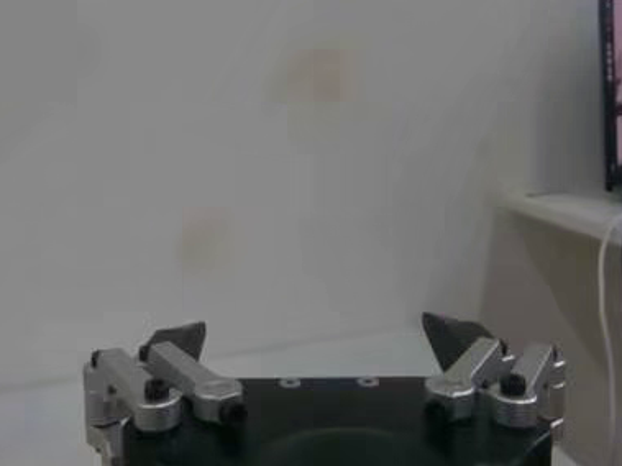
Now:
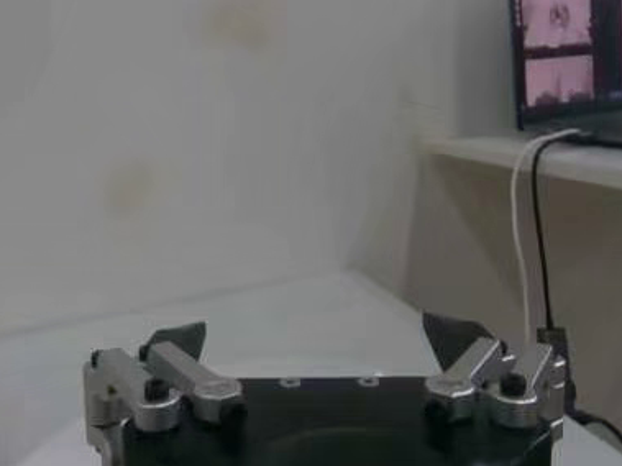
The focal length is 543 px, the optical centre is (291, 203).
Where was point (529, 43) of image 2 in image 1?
[621, 98]
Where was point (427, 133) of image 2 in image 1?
[506, 187]
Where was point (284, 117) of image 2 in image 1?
[357, 171]
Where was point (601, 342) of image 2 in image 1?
out of view
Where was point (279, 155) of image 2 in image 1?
[350, 209]
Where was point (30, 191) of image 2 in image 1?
[108, 241]
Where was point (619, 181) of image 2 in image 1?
out of view
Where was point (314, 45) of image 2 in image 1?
[389, 99]
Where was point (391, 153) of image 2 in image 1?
[466, 207]
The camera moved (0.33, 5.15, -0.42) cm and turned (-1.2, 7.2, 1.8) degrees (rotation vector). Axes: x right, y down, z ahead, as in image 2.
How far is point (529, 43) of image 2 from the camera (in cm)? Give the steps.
Match in image 1: (621, 98)
Lens distortion: small
Without the rotation = (621, 98) rotated by (1.2, -7.2, -1.8) degrees = (532, 85)
Shift in y = 85 - 43 = 42 px
Pixels from centre = 85 - 203 = -118 px
Depth = (focal length * move down - pixels from centre * move ahead) / shift = (543 * 5.15 - (-118) * (-0.42)) / 42 = (2796.45 - 49.56) / 42 = 2746.89 / 42 = 65.4 cm
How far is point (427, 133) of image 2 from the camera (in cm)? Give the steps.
Match in image 1: (506, 187)
Lens distortion: small
Without the rotation = (506, 187) rotated by (1.2, -7.2, -1.8) degrees = (430, 171)
Shift in y = 171 - 133 = 38 px
Pixels from centre = 171 - 203 = -32 px
Depth = (focal length * move down - pixels from centre * move ahead) / shift = (543 * 5.15 - (-32) * (-0.42)) / 38 = (2796.45 - 13.44) / 38 = 2783.01 / 38 = 73.2 cm
